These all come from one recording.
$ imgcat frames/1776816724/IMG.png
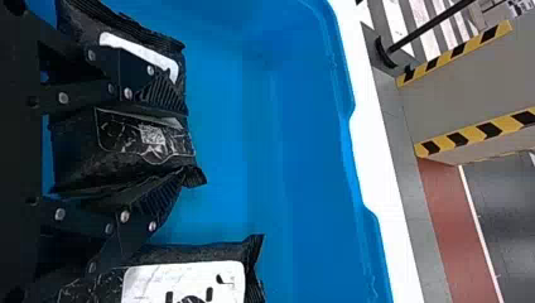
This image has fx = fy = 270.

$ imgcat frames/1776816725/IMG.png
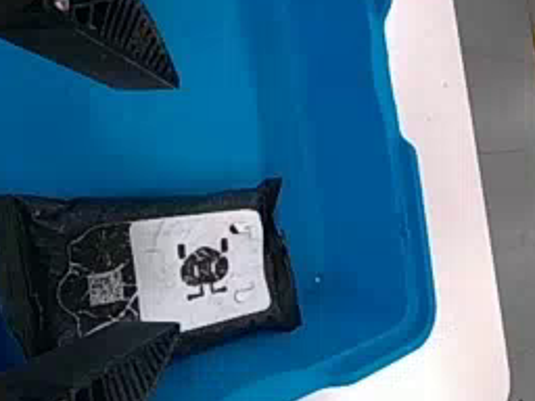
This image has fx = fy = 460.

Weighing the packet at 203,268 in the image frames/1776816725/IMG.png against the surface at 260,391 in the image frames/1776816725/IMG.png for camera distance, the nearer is the surface at 260,391 in the image frames/1776816725/IMG.png.
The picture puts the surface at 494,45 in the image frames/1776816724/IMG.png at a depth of 6.1 feet.
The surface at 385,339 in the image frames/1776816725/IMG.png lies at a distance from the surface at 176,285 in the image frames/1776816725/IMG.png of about 0.4 feet.
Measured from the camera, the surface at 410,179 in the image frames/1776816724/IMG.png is 6.0 feet away.
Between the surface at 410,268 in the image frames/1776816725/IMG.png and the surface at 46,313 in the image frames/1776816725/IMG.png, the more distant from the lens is the surface at 410,268 in the image frames/1776816725/IMG.png.
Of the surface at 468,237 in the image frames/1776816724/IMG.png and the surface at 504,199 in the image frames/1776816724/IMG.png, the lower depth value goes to the surface at 468,237 in the image frames/1776816724/IMG.png.
